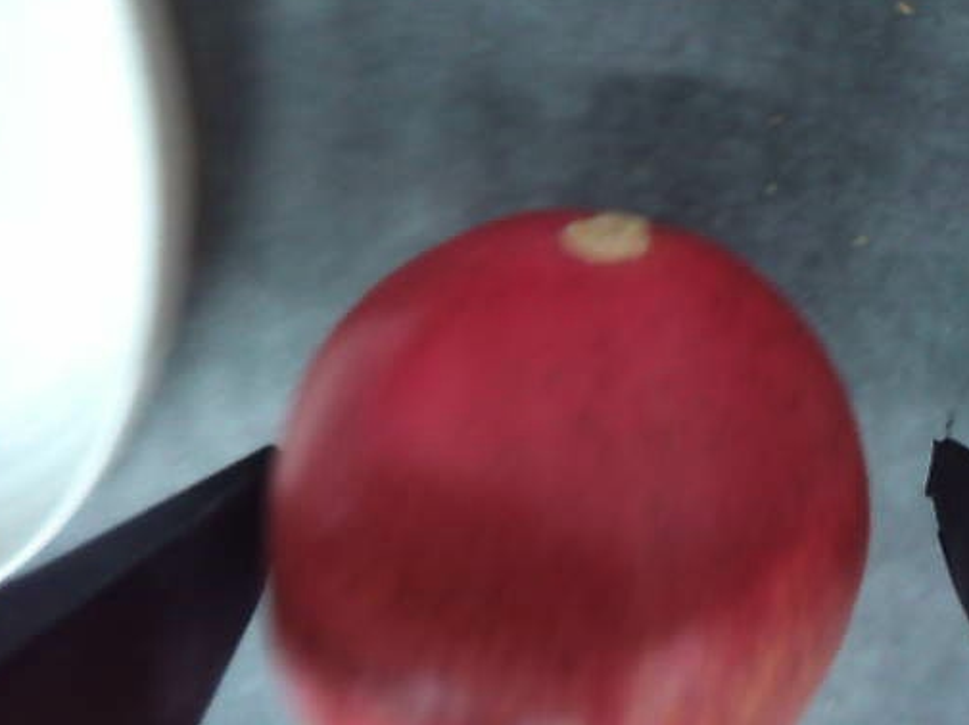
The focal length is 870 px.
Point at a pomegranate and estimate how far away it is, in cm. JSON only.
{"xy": [565, 478], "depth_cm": 8.5}
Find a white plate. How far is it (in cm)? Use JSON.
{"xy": [56, 231], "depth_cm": 17.7}
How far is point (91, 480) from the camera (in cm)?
15.9
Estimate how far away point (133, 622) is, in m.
0.079
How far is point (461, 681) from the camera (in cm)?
7.9
